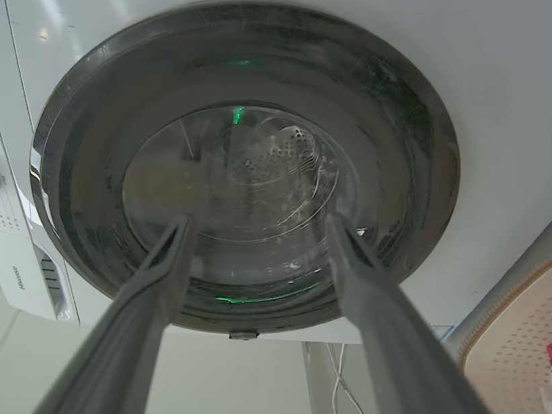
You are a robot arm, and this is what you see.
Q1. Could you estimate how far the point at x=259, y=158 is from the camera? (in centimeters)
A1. It's roughly 44.6 centimeters from the lens.

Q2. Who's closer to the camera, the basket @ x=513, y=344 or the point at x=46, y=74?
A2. Closer: the point at x=46, y=74

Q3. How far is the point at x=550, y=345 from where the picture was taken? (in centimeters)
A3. It's roughly 48.4 centimeters from the lens.

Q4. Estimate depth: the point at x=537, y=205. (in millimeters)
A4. The camera is 498 millimeters from the point at x=537, y=205.

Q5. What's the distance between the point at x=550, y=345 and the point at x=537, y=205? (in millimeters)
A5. 201 millimeters

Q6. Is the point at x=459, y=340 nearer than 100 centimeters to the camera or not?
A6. yes

